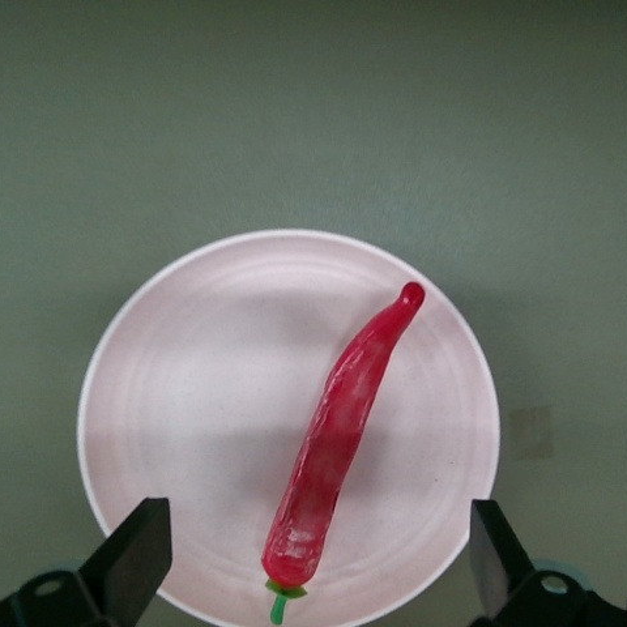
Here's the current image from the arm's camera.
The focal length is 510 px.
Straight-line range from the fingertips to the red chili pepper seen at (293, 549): 8.9 cm.
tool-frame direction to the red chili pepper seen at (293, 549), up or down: Down.
